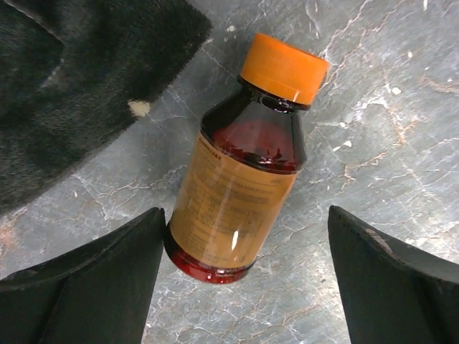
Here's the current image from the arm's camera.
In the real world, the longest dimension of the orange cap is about 1 inch.
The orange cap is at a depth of 4 inches.
